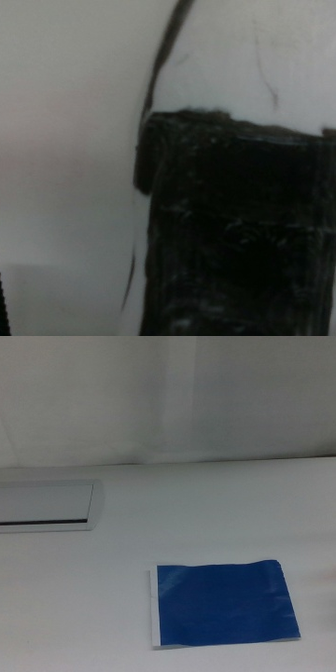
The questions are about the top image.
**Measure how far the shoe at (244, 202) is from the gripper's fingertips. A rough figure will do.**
5cm

